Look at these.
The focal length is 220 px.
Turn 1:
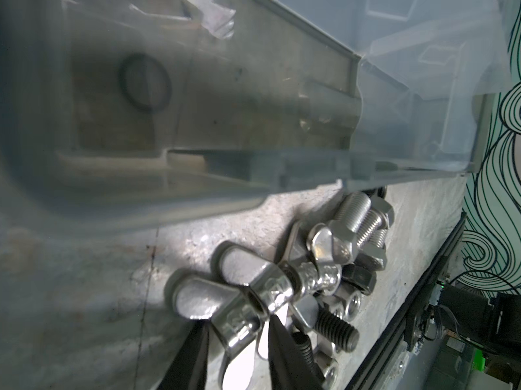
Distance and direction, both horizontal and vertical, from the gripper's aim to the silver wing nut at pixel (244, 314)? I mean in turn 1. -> right by 0.3 centimeters, up by 0.7 centimeters
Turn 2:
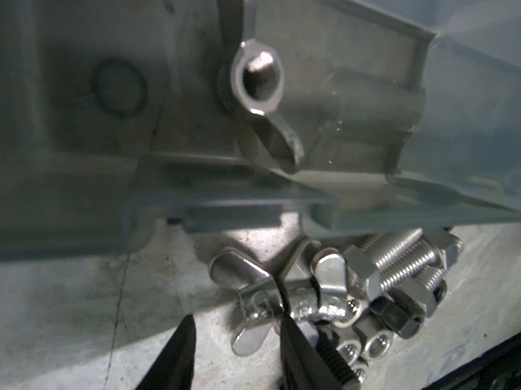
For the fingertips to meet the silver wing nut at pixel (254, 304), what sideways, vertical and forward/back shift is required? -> right by 0.8 centimeters, up by 1.0 centimeters, forward by 0.2 centimeters
